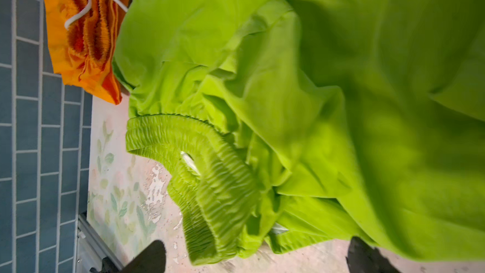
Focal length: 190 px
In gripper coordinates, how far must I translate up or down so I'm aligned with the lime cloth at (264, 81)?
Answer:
61 mm up
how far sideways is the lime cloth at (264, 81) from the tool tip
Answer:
11 mm right
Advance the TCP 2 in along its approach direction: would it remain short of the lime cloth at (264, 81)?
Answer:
yes
